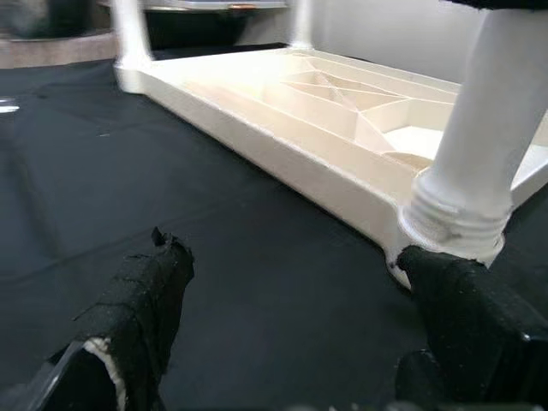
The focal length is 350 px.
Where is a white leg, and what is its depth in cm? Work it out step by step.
Pixel: (130, 25)
Opposite edges: (119, 47), (149, 45)
Apparent span = √((149 − 119)² + (47 − 45)²) = 30 px
Real span ≈ 3.8 cm
Depth = focal length × real span / apparent span = 350 × 3.8 / 30 = 44.3 cm
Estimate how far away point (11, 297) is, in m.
0.173
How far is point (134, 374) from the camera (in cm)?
6.6
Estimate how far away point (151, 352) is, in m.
0.073
